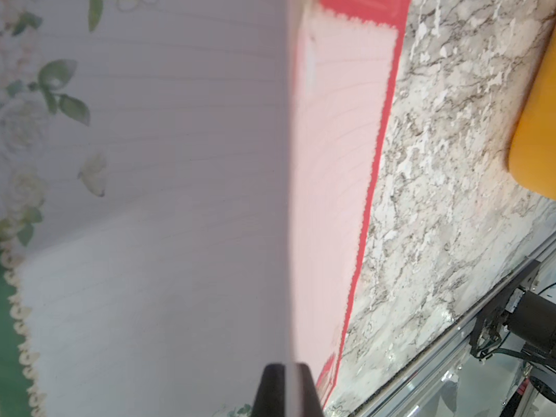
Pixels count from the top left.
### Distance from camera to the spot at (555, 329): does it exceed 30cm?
Yes

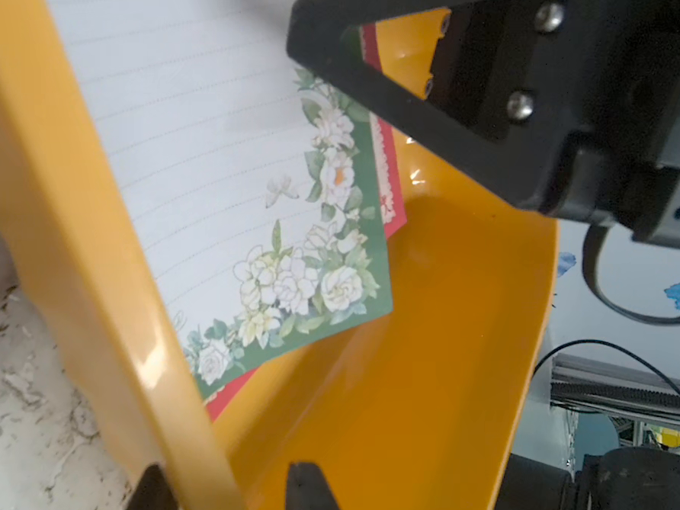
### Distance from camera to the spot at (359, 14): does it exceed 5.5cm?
Yes

